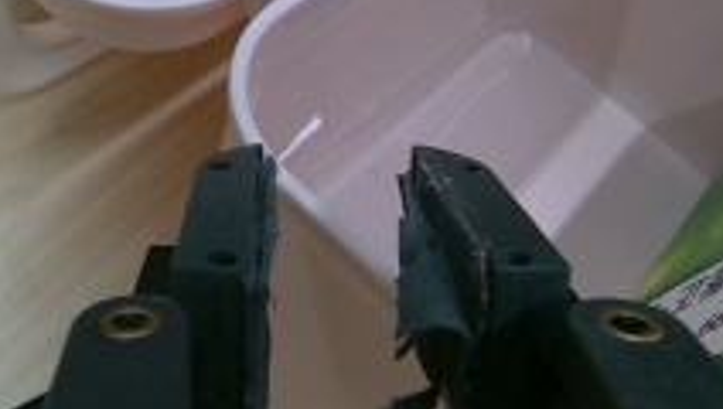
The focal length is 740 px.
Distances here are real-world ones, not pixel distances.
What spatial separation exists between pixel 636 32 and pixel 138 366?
28.0 cm

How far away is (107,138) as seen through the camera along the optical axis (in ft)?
0.817

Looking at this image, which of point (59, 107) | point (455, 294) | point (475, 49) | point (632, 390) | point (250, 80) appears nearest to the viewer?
point (632, 390)

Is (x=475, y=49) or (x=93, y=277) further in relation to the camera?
(x=475, y=49)

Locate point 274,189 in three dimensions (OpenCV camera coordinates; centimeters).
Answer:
(-1.2, -0.2, 9.8)

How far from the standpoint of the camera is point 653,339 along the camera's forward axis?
74mm

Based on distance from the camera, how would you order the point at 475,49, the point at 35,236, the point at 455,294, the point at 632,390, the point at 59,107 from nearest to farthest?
the point at 632,390 → the point at 455,294 → the point at 35,236 → the point at 59,107 → the point at 475,49

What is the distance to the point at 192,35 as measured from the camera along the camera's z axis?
146 mm

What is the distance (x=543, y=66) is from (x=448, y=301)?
0.838ft

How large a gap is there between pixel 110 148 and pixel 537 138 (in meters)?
0.166

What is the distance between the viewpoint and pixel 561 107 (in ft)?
1.035

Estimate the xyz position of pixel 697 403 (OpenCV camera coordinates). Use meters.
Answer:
(0.027, 0.016, 0.065)

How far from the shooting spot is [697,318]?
20.1 cm

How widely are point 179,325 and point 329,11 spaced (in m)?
0.093

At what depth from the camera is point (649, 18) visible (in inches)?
11.54

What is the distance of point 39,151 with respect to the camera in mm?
239

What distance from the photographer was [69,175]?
0.783 feet

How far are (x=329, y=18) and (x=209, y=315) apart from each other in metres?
0.093

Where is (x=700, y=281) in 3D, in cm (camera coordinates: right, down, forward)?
(9.6, 2.2, 22.5)

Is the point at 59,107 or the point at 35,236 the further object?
the point at 59,107

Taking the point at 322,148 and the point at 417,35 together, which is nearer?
the point at 417,35

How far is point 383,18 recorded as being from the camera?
0.618ft

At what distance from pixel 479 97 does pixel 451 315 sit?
23.0 cm
